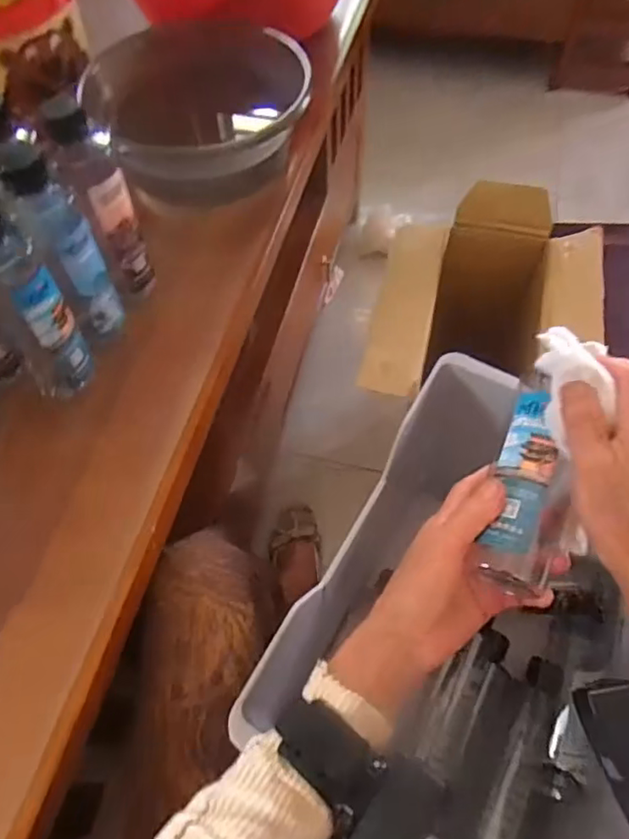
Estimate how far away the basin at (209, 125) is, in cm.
63.8
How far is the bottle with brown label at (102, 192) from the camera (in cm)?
49.5
